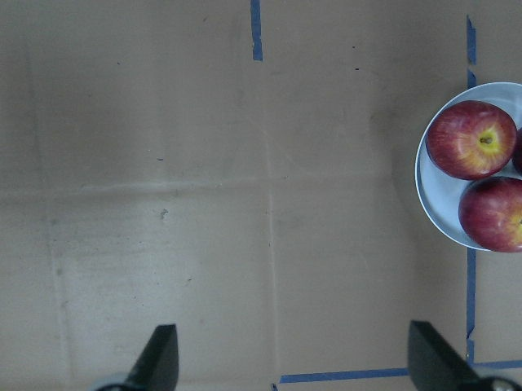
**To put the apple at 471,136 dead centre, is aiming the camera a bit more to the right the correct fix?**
yes

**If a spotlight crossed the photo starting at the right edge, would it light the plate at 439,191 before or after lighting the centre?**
before

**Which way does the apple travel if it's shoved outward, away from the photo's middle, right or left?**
right

